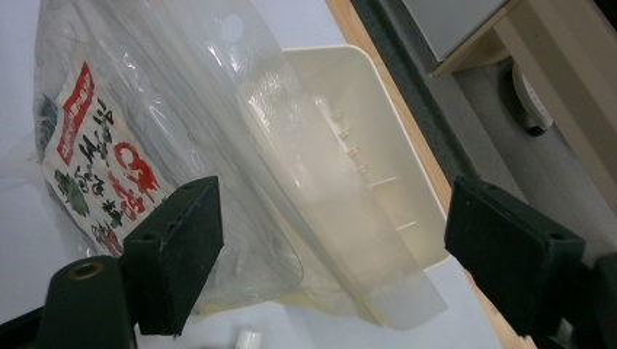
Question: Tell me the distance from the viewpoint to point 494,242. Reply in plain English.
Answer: The camera sees point 494,242 at a depth of 0.077 m.

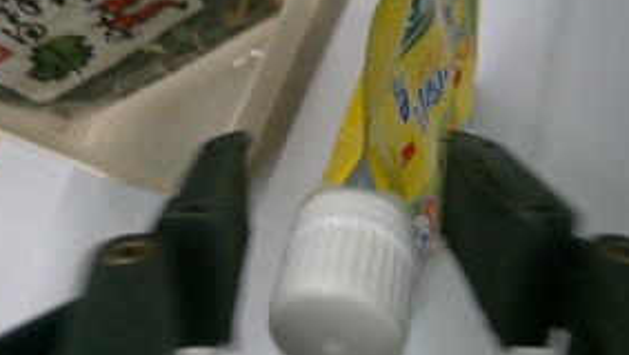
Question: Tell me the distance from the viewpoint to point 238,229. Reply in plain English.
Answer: The camera sees point 238,229 at a depth of 0.088 m.

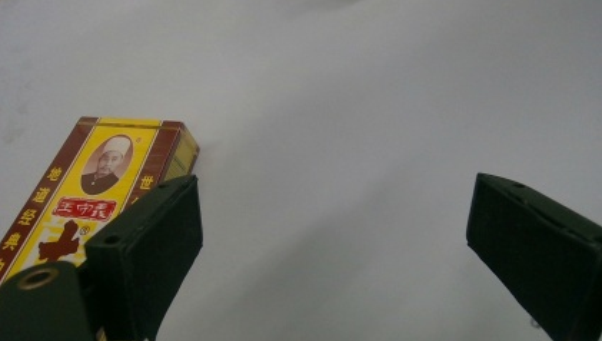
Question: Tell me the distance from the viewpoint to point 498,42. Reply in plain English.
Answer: The camera sees point 498,42 at a depth of 0.196 m.

